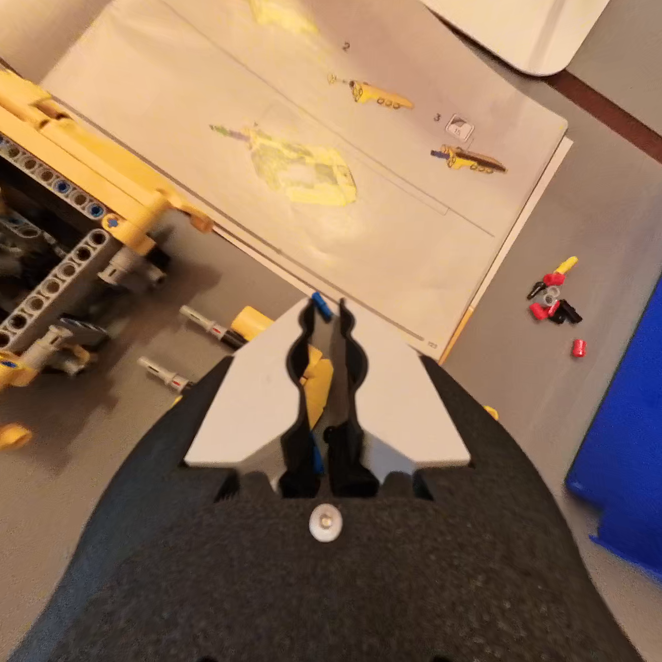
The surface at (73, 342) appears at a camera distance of 12.1 cm.
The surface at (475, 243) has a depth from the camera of 16.9 cm.
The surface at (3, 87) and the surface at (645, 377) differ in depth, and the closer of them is the surface at (3, 87).
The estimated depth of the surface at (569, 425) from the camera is 15.7 cm.
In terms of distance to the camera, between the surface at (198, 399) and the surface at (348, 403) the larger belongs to the surface at (348, 403).
